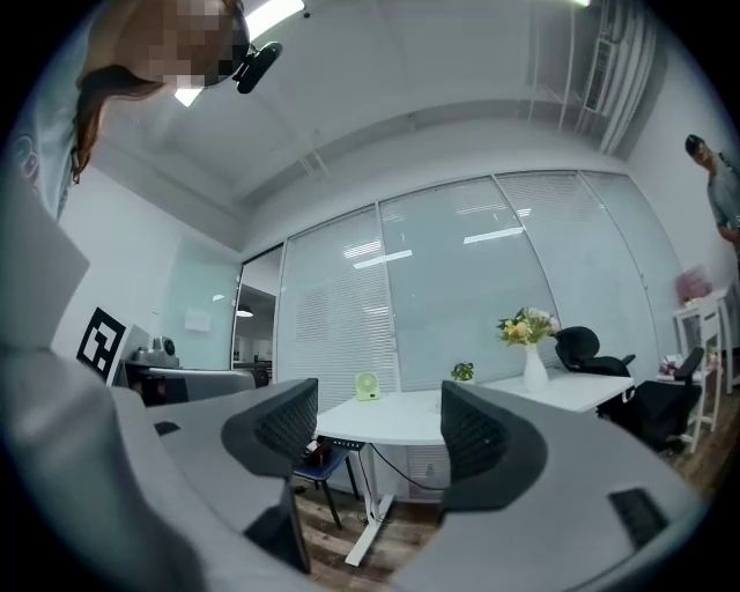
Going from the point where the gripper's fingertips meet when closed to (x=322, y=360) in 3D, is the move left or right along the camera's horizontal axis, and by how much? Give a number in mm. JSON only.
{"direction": "left", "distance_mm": 393}

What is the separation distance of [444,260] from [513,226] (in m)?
0.61

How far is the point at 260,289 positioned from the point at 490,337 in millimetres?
2357

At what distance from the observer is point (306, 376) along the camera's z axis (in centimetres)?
124.6

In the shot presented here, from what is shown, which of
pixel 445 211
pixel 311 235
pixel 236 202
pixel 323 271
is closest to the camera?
pixel 445 211

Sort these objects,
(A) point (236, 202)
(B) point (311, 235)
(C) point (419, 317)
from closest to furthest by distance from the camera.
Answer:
(C) point (419, 317) → (B) point (311, 235) → (A) point (236, 202)

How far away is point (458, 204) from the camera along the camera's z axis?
1222 mm

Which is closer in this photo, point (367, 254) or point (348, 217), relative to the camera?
point (367, 254)

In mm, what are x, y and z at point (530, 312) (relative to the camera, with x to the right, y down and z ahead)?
(618, 63, 560)

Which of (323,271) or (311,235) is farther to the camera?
(311,235)

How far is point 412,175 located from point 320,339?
169.0 centimetres

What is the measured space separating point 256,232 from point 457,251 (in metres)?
2.51

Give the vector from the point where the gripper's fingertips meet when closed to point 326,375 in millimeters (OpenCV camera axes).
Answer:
(-349, 523, 1088)

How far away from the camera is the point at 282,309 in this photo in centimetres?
152.4

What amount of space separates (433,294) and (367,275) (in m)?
0.51

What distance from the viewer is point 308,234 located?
1710 mm

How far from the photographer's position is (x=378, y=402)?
0.81 meters

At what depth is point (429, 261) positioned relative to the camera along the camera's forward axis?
117.7 centimetres

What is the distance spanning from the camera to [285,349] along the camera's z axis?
138.5cm

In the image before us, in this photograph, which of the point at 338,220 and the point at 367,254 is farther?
the point at 338,220

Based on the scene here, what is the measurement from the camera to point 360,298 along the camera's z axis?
1284mm

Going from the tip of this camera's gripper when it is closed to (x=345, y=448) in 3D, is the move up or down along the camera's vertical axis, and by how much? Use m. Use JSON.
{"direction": "down", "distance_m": 0.418}

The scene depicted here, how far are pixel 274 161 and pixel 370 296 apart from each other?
2232 mm

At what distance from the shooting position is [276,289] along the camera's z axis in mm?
1651

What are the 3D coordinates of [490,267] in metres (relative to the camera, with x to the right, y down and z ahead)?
(0.759, -0.192, 1.017)

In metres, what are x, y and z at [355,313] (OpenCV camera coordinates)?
(-0.142, 0.125, 1.260)

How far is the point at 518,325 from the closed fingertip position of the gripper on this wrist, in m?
0.75
